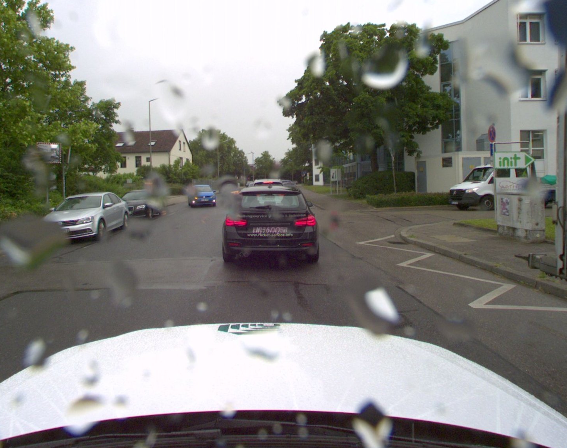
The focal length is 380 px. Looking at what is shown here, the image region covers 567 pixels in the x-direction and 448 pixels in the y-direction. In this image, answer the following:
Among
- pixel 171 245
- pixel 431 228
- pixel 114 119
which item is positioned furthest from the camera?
pixel 114 119

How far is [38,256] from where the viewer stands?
8.67 meters

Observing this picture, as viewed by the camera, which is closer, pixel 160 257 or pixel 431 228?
pixel 160 257

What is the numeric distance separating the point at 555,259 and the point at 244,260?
177 inches

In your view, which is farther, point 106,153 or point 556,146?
point 106,153

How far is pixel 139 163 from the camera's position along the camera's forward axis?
5713cm

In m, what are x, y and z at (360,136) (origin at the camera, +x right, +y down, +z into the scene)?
(4.71, -5.48, 23.96)

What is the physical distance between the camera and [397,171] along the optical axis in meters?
28.5

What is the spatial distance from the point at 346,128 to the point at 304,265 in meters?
21.8

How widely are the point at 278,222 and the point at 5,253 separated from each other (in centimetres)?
768

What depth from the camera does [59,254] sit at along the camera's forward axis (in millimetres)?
8569

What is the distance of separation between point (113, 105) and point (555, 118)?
2764 cm

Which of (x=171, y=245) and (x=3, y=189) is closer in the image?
(x=171, y=245)

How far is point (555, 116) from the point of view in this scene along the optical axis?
241 centimetres

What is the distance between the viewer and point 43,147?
51.5ft

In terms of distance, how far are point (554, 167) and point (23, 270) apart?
821 cm

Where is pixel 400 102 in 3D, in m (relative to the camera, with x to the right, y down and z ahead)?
(7.62, -8.08, 25.48)

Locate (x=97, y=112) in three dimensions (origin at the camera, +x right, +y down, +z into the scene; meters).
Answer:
(-13.22, -7.74, 24.89)

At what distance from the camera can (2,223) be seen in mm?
12554

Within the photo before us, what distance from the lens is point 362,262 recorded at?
7393 millimetres

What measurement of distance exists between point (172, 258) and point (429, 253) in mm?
5452

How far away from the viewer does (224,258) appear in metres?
6.59

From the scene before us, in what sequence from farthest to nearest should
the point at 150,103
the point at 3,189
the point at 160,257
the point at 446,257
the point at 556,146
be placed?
the point at 150,103
the point at 3,189
the point at 446,257
the point at 160,257
the point at 556,146
